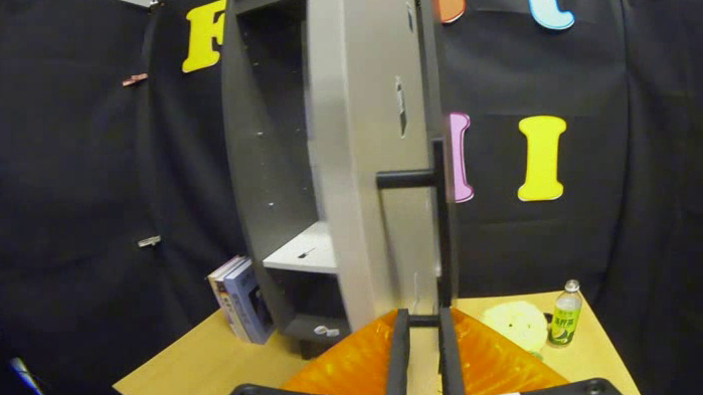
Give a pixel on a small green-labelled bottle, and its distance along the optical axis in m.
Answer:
[566, 314], 0.571 m

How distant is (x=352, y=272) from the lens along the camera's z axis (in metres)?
0.134

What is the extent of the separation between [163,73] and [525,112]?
1329 mm

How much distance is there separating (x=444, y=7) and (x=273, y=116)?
2.171 feet

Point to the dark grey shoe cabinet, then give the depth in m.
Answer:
(261, 152), 0.648 m

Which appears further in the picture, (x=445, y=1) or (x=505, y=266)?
(x=505, y=266)

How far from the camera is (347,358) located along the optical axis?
0.104m

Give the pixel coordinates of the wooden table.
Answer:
(203,375)

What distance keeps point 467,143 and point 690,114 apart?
73.1 cm

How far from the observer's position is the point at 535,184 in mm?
931

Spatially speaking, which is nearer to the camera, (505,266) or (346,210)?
(346,210)

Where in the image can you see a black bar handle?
(441, 224)

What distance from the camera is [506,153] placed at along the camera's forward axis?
925 mm

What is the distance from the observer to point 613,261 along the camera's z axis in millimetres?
926

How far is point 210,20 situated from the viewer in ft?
3.248

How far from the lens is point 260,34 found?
60.3 centimetres

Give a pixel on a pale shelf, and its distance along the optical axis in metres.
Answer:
[306,249], 0.678 metres

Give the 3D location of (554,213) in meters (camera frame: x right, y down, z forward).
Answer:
(0.664, 0.072, 0.942)

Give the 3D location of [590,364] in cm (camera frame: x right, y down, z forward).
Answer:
(48.2, 43.8, 48.5)

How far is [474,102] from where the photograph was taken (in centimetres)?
90.3

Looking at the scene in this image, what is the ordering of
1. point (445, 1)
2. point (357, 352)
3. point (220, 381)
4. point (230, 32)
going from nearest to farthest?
point (357, 352) → point (230, 32) → point (220, 381) → point (445, 1)

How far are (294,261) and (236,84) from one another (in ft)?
1.287
